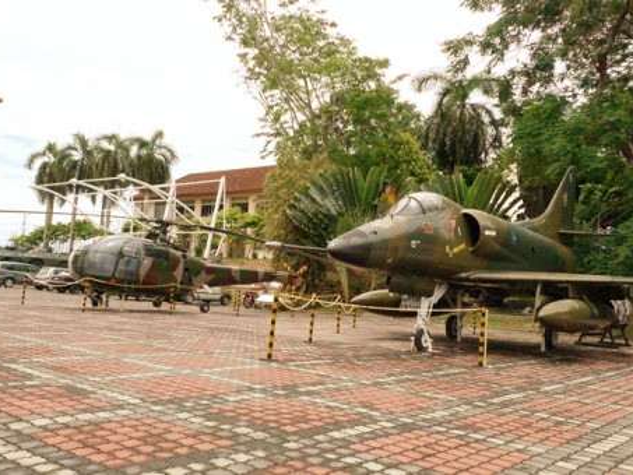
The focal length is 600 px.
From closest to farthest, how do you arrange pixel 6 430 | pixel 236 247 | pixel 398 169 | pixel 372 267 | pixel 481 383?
pixel 6 430
pixel 481 383
pixel 372 267
pixel 398 169
pixel 236 247

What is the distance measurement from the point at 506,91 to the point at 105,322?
19277 millimetres

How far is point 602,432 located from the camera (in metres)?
6.34

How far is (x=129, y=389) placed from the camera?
7.08 m

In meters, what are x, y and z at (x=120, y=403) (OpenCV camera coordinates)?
(-2.03, 1.72, 6.32)

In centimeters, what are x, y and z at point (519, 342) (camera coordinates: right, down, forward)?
(596, 310, 1741)

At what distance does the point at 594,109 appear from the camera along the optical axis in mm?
20863

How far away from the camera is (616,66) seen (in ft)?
79.9

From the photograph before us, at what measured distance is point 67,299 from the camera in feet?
94.2

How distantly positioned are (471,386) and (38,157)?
70052 millimetres

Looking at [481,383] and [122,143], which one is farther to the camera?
[122,143]

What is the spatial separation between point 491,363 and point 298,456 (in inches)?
313

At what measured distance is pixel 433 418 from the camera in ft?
21.4

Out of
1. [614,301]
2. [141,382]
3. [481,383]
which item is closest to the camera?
[141,382]

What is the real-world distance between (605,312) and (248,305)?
21.4 meters

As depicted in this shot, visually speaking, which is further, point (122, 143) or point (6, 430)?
point (122, 143)

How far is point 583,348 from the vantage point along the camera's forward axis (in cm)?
1667

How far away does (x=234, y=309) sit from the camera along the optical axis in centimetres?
2936

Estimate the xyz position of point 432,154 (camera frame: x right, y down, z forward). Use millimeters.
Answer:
(8051, -5766, 41298)

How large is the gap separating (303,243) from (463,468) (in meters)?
27.2

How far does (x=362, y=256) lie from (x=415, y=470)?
8.07m

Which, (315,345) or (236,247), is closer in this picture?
(315,345)

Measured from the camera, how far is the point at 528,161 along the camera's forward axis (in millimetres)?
22669
